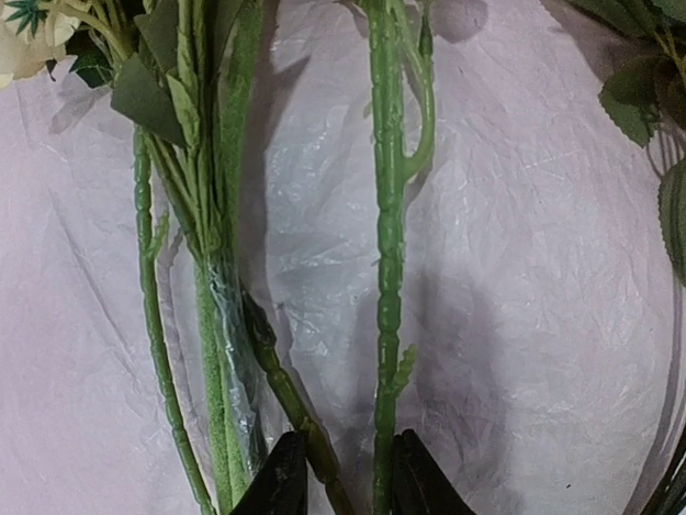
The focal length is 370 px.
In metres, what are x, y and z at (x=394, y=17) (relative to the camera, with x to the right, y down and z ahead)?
(0.015, -0.068, 0.090)

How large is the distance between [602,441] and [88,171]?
196 millimetres

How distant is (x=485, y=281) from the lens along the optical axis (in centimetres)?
9.3

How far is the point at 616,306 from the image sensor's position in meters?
0.09

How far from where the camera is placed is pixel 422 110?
3.92 inches

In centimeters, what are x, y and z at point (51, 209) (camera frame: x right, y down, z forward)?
(-12.0, -2.0, 12.0)

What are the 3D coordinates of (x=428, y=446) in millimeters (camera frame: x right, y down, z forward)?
(23, 52, 92)

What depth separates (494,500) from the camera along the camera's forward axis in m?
0.09

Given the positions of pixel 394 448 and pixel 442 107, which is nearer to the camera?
pixel 394 448

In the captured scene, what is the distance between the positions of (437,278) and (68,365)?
0.445 ft

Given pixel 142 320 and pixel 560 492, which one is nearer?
pixel 560 492

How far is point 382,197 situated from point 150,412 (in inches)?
3.92

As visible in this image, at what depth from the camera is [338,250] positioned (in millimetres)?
102

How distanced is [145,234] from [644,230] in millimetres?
154

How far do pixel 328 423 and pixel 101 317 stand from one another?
85 mm

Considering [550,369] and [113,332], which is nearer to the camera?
[550,369]

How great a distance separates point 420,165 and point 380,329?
0.05 m

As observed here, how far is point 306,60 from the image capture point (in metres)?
0.11

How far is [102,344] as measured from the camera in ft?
0.36

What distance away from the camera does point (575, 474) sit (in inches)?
3.21

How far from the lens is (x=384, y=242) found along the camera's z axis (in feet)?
0.33
